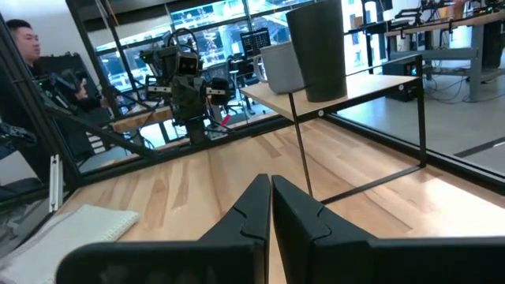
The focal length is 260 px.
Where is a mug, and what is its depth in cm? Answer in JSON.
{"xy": [285, 81], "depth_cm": 47.6}
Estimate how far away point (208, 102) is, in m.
0.668
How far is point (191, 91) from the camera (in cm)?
55.1
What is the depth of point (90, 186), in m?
0.696
